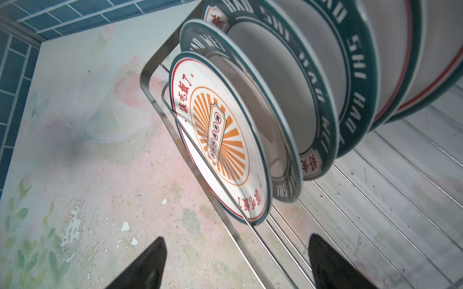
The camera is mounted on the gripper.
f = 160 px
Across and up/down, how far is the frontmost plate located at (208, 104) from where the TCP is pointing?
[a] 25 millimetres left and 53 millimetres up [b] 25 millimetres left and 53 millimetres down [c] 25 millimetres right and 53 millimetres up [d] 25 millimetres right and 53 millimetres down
[a] 25 millimetres left and 53 millimetres up

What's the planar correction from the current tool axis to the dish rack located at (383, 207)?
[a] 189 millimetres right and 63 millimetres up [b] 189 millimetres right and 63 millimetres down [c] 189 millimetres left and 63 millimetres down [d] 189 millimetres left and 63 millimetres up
[b] 189 millimetres right and 63 millimetres down

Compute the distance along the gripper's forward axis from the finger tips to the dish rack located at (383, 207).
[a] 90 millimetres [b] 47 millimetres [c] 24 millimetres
[a] 90 millimetres

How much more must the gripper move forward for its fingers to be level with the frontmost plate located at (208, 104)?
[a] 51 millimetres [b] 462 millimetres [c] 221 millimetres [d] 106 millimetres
[d] 106 millimetres

